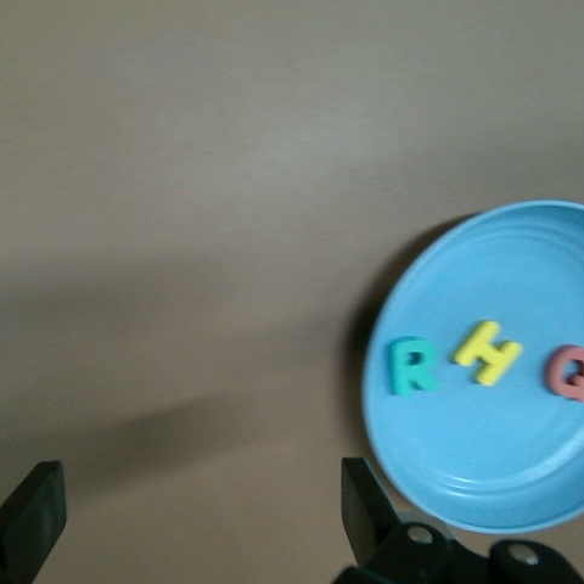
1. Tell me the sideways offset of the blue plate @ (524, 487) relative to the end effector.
Right 19.5 cm.
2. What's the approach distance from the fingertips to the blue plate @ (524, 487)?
12.0 cm.
